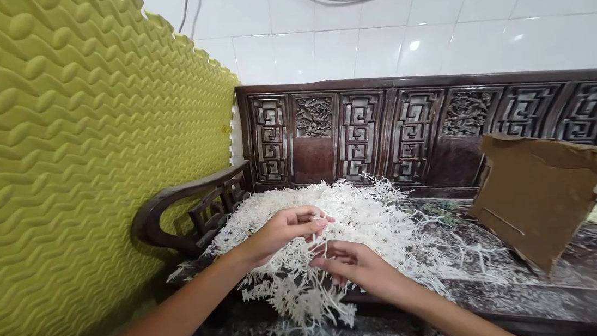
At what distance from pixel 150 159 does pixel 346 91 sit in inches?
27.00

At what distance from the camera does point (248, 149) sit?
0.791 meters

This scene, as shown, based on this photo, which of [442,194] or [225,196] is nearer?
[225,196]

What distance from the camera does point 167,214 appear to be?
0.481m

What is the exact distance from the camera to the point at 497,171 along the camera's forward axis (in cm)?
51.9

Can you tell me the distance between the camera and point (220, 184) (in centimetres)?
59.6

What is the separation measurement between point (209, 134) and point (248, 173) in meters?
0.290

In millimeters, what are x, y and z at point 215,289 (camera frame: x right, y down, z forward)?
(-97, 189, 197)

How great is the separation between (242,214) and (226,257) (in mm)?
473

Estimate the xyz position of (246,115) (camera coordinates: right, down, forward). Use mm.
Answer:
(-222, -296, 741)

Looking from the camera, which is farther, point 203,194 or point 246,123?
point 246,123

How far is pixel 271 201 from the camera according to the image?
0.703 m

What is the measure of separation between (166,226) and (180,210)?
7.2 cm

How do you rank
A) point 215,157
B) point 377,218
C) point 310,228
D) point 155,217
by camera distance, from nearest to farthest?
point 310,228, point 155,217, point 377,218, point 215,157

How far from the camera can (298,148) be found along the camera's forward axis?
2.481 ft

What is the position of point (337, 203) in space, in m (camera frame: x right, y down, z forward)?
(0.140, 0.168, 0.599)

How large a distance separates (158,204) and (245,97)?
0.612m

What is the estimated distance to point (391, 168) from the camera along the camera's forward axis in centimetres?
73.8

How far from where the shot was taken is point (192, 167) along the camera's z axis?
553 millimetres

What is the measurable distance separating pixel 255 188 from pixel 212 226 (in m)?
0.341

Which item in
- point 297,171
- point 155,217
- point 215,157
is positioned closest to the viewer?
point 155,217

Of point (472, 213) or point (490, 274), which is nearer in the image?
point (490, 274)

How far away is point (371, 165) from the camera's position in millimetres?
752
